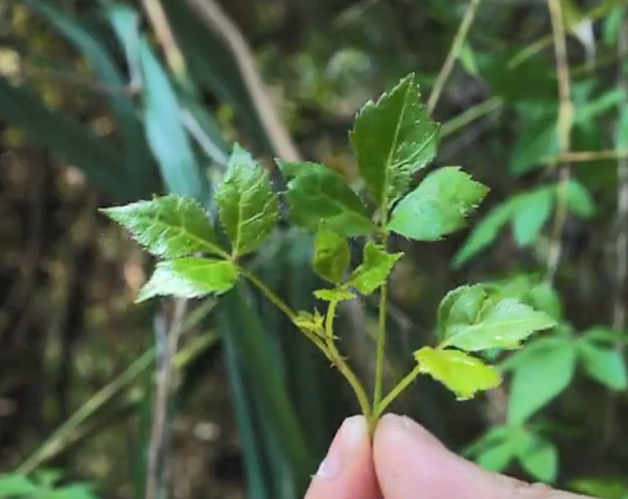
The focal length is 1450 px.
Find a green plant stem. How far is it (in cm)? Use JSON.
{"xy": [380, 337], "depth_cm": 29.8}
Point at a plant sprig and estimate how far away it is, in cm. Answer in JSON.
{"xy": [337, 221], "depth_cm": 32.7}
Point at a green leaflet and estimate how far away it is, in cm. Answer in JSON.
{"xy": [393, 141], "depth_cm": 31.0}
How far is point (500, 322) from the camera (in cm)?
29.9
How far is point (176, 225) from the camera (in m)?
0.31
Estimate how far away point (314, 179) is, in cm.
33.3
